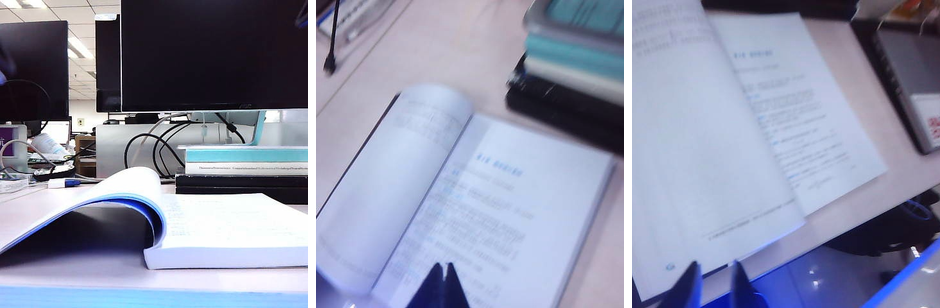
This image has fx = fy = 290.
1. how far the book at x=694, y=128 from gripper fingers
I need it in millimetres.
160 millimeters
